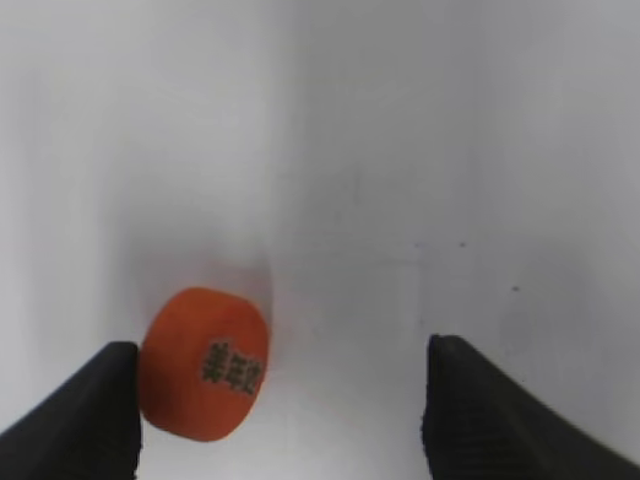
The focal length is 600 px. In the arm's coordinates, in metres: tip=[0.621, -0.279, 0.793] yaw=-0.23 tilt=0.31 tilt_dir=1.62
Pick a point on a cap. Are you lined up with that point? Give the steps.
Cap: pixel (204, 363)
Spot straight below the gripper: (288, 366)
Offset right in the picture ≈ -0.014 m
Offset up in the picture ≈ 0.008 m
Picture right, in the arm's axes = (cos(yaw), sin(yaw)) = (cos(-0.23), sin(-0.23)) = (0.974, -0.228)
Picture up, in the arm's axes = (-sin(yaw), cos(yaw)) = (0.228, 0.974)
Move = offset right × picture right + offset up × picture up = -0.014 × (0.974, -0.228) + 0.008 × (0.228, 0.974) = (-0.012, 0.011) m
New position = tip + move = (0.621, -0.279) + (-0.012, 0.011) = (0.609, -0.268) m
Distance to move = √((-0.012)² + 0.011²) = 0.016 m
Lined up (within 0.02 m)? 0.016 < 0.02, so yes
